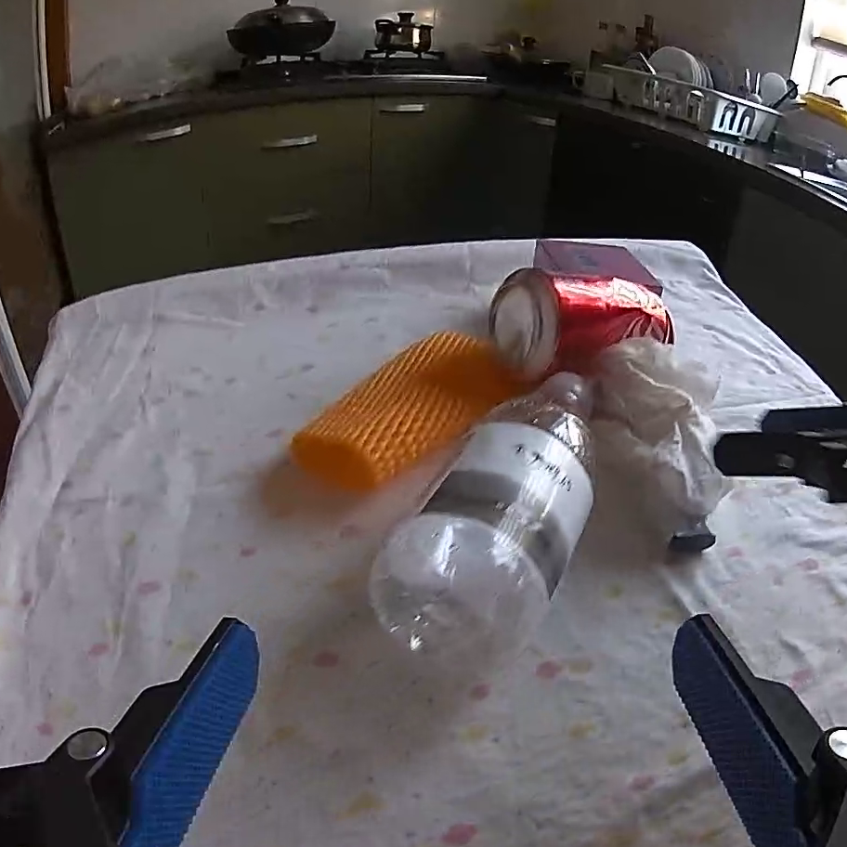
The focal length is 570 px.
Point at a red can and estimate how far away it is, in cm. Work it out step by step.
Position in the image: (548, 323)
Opposite edges: (572, 276), (587, 370)
Size in the image = √((587 - 572)² + (370 - 276)²) = 95 px
Physical size ≈ 5.3 cm
Depth = focal length × physical size / size in the image = 570 × 5.3 / 95 = 31.8 cm
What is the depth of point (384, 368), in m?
0.326
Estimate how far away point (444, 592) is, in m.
0.191
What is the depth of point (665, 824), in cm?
17.4
